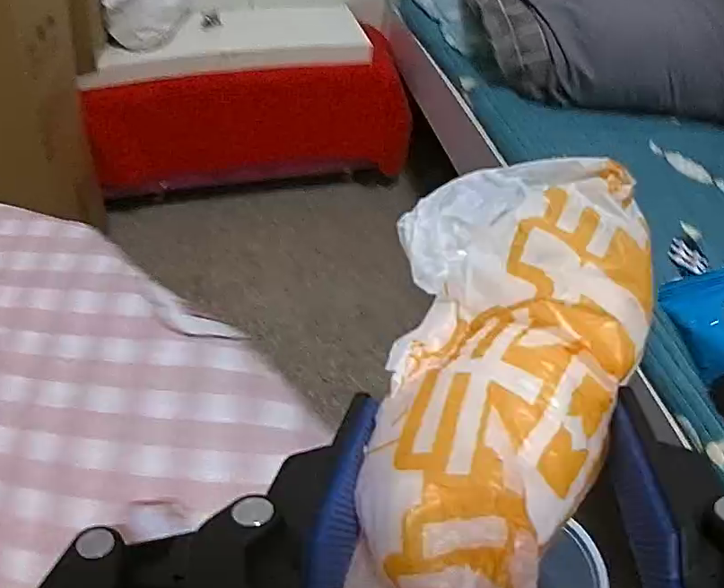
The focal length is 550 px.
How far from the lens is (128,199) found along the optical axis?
1.362 m

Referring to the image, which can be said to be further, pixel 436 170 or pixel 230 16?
pixel 436 170

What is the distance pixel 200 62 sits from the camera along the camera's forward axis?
3.683ft

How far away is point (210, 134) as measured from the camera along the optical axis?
121.0cm

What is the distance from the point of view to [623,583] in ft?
2.539

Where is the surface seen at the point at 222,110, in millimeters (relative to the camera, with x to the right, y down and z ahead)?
(-327, -400, 1172)

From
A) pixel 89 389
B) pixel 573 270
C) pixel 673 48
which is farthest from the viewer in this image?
pixel 673 48

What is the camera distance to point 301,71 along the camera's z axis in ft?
3.837

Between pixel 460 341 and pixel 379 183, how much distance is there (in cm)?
139.4

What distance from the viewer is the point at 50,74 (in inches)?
32.13

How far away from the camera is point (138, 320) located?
0.754ft

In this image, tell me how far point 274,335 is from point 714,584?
1.084 m

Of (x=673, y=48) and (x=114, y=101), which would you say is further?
(x=114, y=101)

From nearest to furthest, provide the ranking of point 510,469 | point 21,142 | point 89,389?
1. point 510,469
2. point 89,389
3. point 21,142

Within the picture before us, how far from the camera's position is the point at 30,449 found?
0.604ft

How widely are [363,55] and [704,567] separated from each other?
1279 millimetres

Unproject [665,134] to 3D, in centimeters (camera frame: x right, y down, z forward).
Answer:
(60.6, -32.7, 96.6)

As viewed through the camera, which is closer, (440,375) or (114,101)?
(440,375)

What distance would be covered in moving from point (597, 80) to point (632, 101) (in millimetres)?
120

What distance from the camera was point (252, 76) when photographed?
1143mm

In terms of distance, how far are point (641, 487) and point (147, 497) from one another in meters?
0.163

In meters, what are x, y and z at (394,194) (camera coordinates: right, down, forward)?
(0.082, -0.260, 1.442)

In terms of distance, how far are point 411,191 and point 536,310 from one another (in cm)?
137.9
